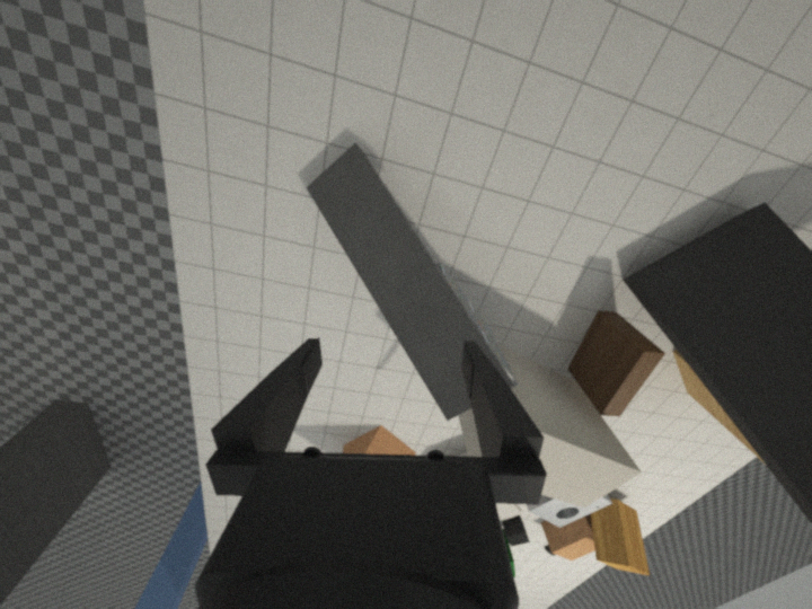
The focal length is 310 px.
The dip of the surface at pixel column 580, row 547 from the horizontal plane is 1°.
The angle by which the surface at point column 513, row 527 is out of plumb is 1°.
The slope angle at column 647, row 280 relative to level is 40°.
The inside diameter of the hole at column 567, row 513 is 1.2 inches.
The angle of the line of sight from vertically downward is 31°.
